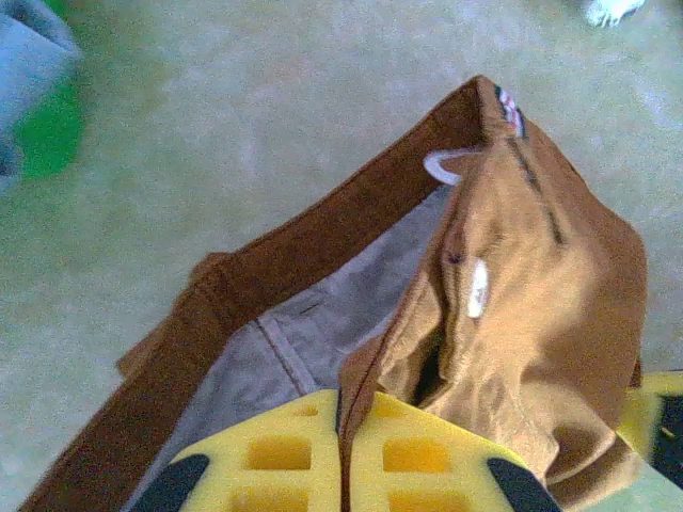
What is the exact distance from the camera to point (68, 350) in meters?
0.294

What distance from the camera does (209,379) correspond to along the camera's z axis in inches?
10.39

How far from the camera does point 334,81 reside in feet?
1.046

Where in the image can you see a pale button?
(477, 289)

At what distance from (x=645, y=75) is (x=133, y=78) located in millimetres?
396

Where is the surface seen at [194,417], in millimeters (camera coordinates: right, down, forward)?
(-90, 100, 257)

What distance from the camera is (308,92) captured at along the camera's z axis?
0.317 meters

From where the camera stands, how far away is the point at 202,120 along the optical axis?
1.026 ft

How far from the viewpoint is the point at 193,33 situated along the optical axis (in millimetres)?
319

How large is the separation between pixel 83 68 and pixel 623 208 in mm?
423

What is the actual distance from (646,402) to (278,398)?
0.668 feet

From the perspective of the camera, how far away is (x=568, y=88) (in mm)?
324

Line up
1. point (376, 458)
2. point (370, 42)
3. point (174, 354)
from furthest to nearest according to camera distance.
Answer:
point (370, 42) → point (174, 354) → point (376, 458)

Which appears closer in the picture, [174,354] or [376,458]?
[376,458]

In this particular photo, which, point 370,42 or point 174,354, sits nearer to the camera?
point 174,354

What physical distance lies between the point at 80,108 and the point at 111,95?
0.024 m

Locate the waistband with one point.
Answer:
(321, 251)

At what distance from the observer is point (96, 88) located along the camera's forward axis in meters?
0.312

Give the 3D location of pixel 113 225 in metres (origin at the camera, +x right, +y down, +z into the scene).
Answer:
(-0.166, -0.022, 0.303)
